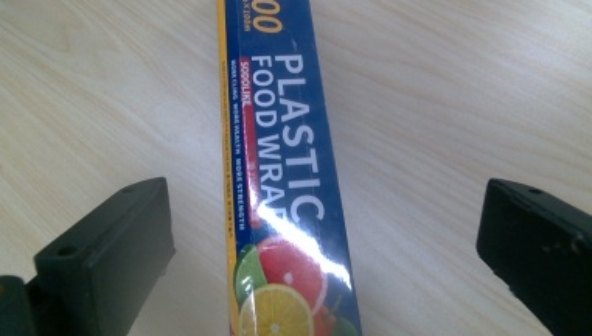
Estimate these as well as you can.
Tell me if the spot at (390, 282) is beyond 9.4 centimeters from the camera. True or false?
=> True.
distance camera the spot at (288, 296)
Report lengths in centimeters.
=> 12.8 centimeters.
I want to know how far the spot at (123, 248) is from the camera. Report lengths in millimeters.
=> 68 millimeters.
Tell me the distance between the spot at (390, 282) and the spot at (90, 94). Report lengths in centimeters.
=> 22.6 centimeters.
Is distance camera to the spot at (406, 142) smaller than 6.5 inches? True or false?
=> False.
